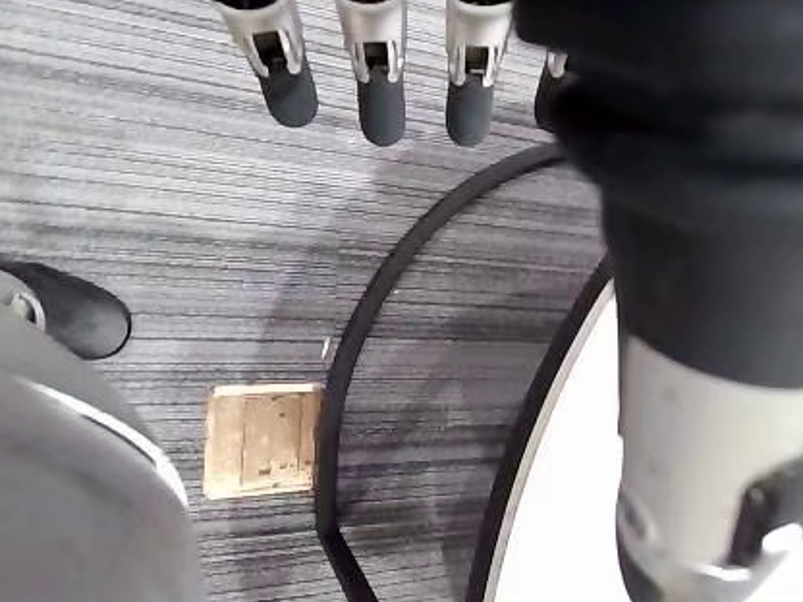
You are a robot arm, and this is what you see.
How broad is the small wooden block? 10.0 centimetres.
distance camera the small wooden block 56.1 centimetres.
